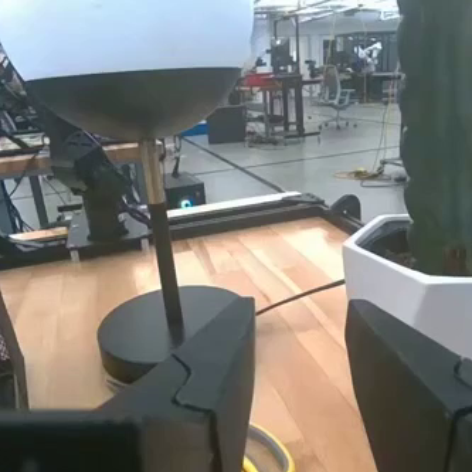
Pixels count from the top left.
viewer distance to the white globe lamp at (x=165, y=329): 44.5 cm
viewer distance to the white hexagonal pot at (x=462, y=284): 24.3 cm
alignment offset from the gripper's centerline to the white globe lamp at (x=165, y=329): 10.3 cm left, 16.8 cm down
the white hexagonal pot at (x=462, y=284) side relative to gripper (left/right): Right
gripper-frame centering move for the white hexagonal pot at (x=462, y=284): 9.7 cm right, 4.4 cm down
